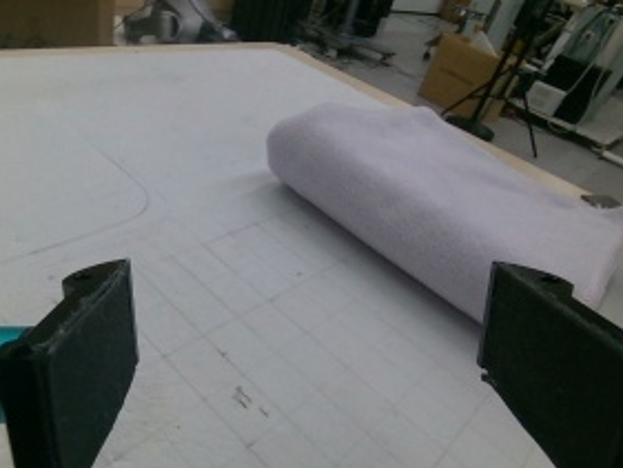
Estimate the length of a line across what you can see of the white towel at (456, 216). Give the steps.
Actual size ≈ 18.6 cm
Endpoints: (275, 129), (604, 288)
Apparent size = √((604 - 275)² + (288 - 129)²) = 365 px
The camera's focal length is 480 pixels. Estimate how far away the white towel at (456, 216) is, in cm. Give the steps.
Depth = focal length · actual size / apparent size = 480 · 18.6 / 365 = 24.5 cm
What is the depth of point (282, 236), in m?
0.27
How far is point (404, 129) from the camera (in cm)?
33.7
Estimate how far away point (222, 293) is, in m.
0.22
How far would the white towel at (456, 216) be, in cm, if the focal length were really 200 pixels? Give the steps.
Depth = focal length · actual size / apparent size = 200 · 18.6 / 365 = 10.2 cm
